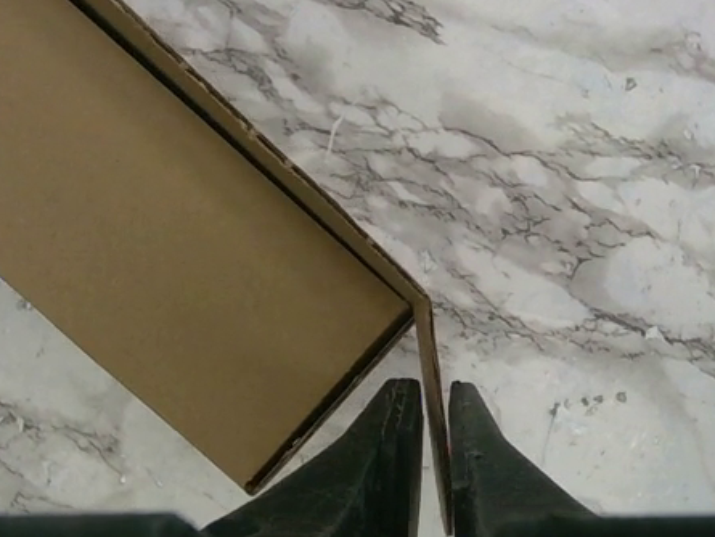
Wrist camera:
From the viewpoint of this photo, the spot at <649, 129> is 36 cm away.
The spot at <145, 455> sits 35 cm from the camera.
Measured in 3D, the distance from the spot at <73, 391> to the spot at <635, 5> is 35 cm.
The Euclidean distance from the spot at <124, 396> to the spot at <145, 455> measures 3 cm.
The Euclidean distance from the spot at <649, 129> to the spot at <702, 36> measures 6 cm.
